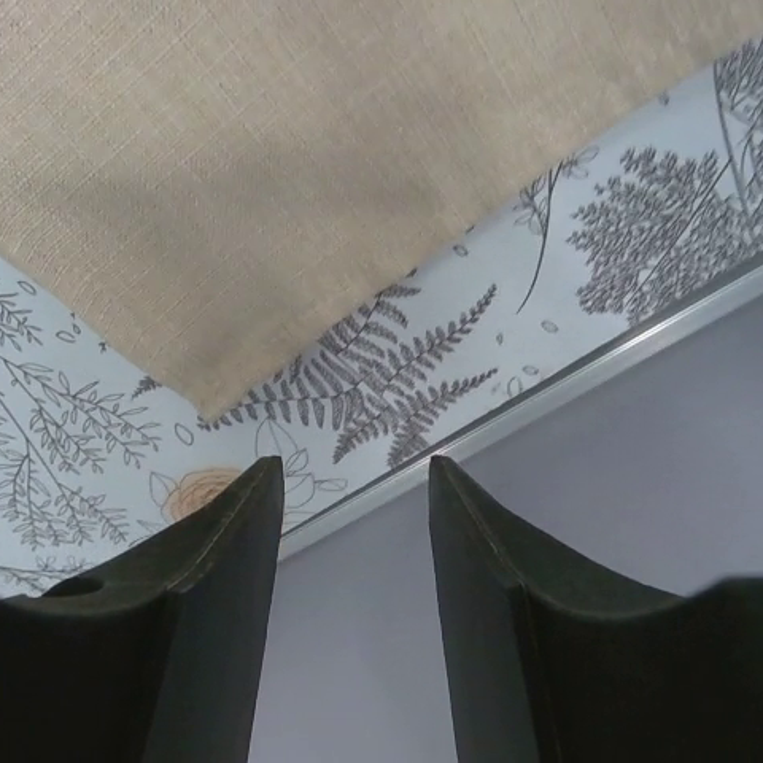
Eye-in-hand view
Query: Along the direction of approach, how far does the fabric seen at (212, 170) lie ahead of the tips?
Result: ~5.8cm.
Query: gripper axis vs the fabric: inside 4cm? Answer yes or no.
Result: No.
